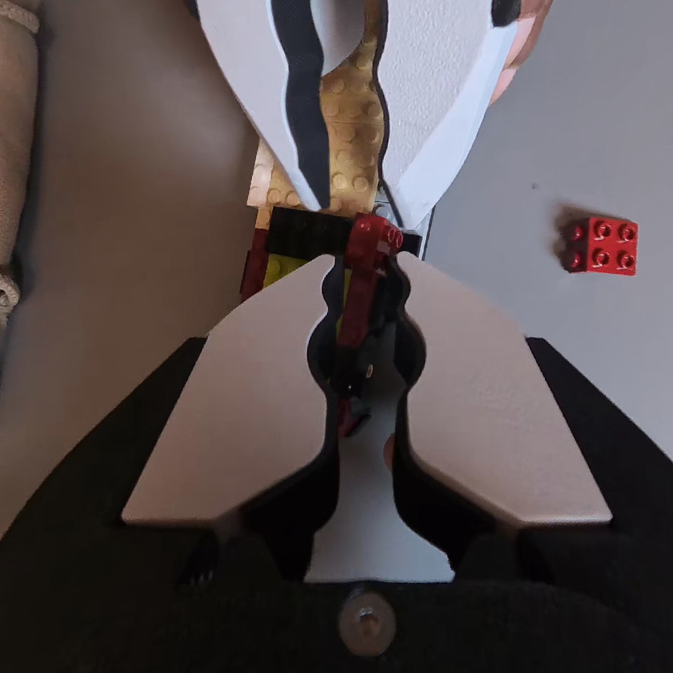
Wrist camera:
Work out how far the point at (x=221, y=376) is from the camera's viewpoint.

8.9 centimeters.

Compare the point at (x=359, y=328) with the point at (x=22, y=618): which one is closer to the camera?

The point at (x=22, y=618).

Which has the larger distance to the camera, the point at (x=391, y=127) or the point at (x=574, y=303)?

The point at (x=574, y=303).

Identify whichever of the point at (x=188, y=232) and the point at (x=523, y=157) lies farther from the camera.

The point at (x=188, y=232).

